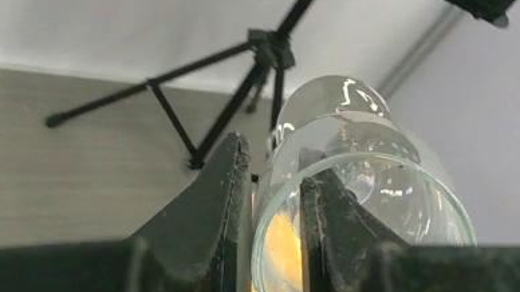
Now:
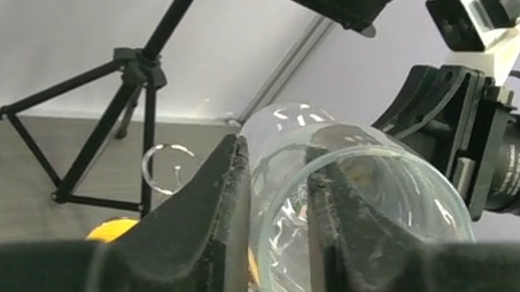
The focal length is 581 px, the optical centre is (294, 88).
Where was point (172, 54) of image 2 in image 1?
[301, 37]
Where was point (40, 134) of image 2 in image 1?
[179, 105]
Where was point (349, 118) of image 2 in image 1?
[476, 109]
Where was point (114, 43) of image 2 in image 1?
[249, 24]
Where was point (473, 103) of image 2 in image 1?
moved
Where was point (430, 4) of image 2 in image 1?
moved
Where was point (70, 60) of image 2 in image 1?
[208, 38]
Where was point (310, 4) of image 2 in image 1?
out of view
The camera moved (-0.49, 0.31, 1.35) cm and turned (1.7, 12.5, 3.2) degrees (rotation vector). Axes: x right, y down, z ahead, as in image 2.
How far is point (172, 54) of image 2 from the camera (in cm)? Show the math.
In image 1: (301, 37)
Lens distortion: small
Without the rotation = (301, 37) rotated by (-1.7, -12.5, -3.2) degrees = (170, 57)
Disparity in y = 57 - 54 = 3 px, too small to triangulate
Depth ≈ 99.0 cm
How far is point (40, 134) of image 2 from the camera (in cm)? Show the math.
In image 1: (179, 105)
Lens distortion: small
Without the rotation = (179, 105) rotated by (-1.7, -12.5, -3.2) degrees = (41, 135)
Disparity in x = 41 - 40 = 1 px, too small to triangulate
Depth ≈ 85.9 cm
